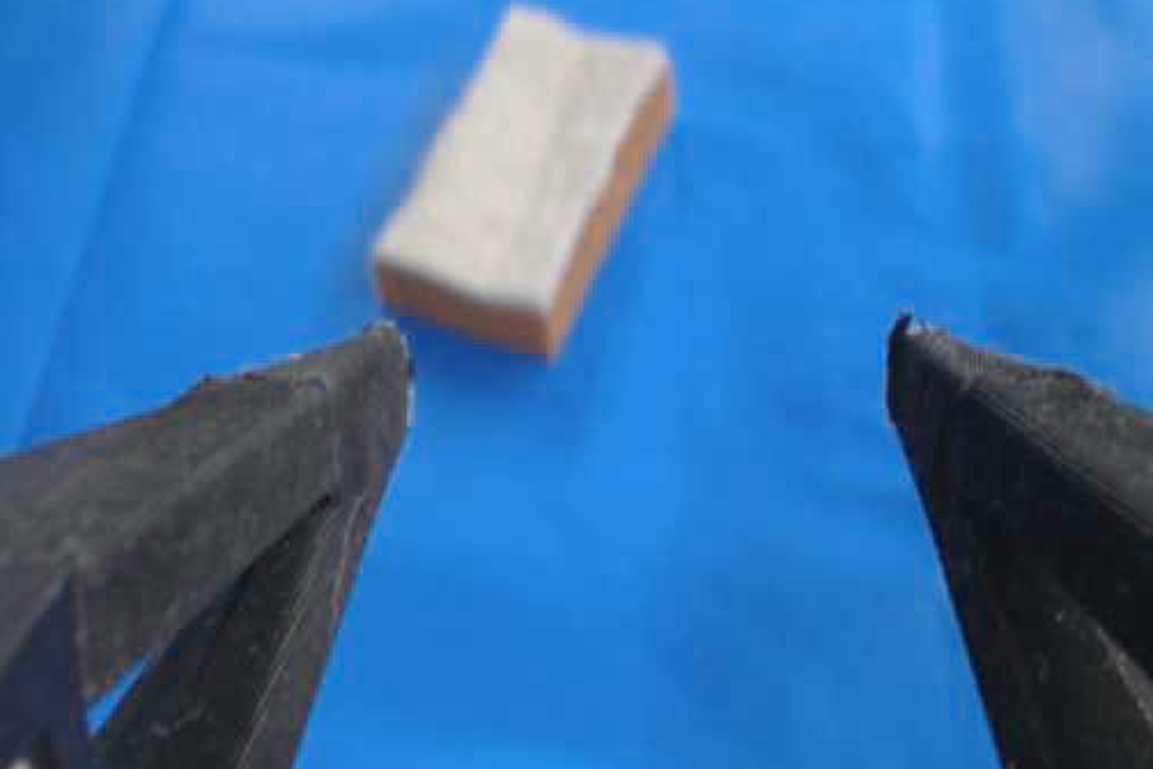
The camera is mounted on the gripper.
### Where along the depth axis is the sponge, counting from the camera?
44.0 cm

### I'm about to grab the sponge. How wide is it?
6.3 cm

